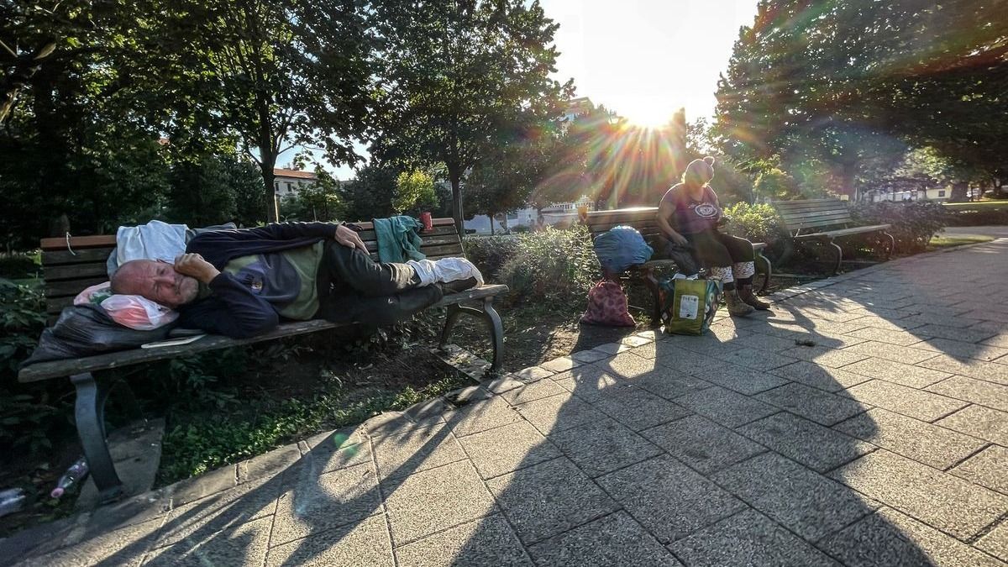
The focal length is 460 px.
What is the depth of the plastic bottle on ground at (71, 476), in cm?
237.2
